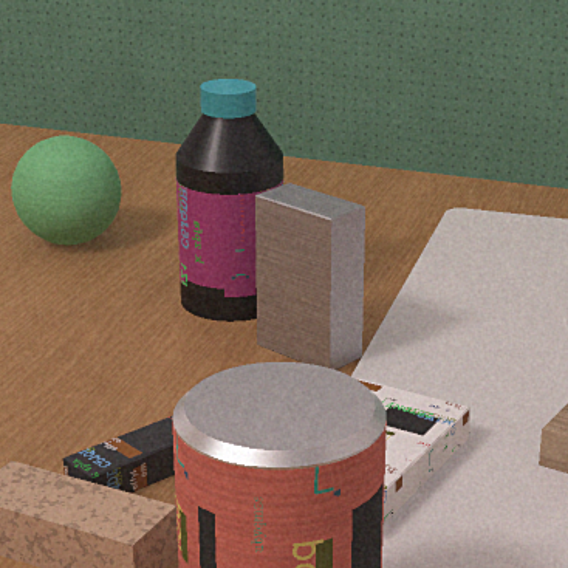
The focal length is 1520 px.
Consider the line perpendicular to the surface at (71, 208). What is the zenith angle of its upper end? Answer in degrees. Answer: 89
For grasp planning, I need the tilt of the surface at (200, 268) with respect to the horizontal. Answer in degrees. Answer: 90
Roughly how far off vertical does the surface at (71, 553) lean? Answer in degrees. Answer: 0
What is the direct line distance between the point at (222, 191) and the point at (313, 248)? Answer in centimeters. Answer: 7.7
